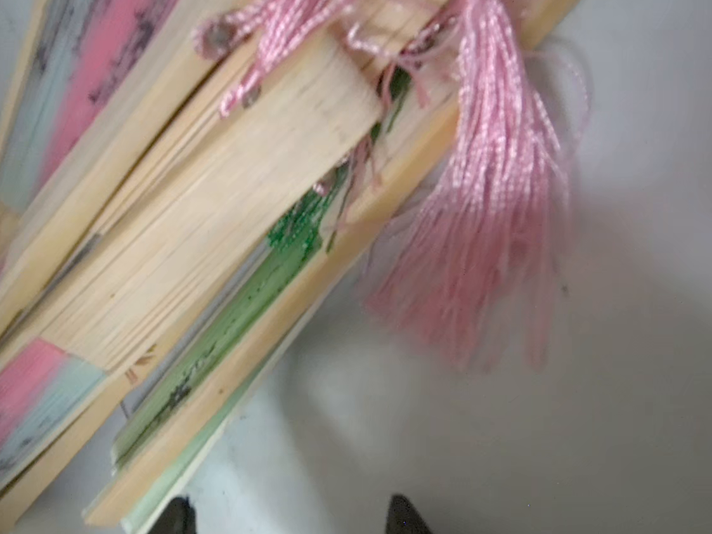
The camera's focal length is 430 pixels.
(1) Tell me if the surface at (x=116, y=363) is beyond 2.2 inches from the camera. Answer yes or no.
Solution: Yes.
(2) Need depth of the surface at (x=414, y=32) from the camera. No need to be exact. Answer in a sentence.
Solution: The surface at (x=414, y=32) appears at a camera distance of 3 inches.
(3) If you stretched a string from the surface at (x=116, y=363) straight to the surface at (x=414, y=32), how long would it be? No need to be exact. Answer in a sentence.
Solution: Taking depth into account, the surface at (x=116, y=363) and the surface at (x=414, y=32) are 4 inches apart.
(4) What's the spatial distance between the surface at (x=653, y=179) and the surface at (x=451, y=524)? No need to be exact. Answer in a sentence.
Solution: A string stretched from the surface at (x=653, y=179) to the surface at (x=451, y=524) would measure 3 inches.
